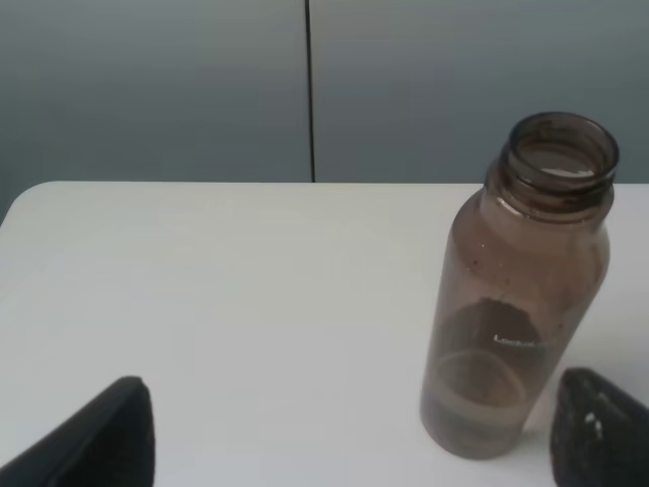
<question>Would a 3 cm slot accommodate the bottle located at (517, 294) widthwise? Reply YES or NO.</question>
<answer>NO</answer>
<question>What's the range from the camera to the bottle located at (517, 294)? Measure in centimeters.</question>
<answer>24.9 cm</answer>
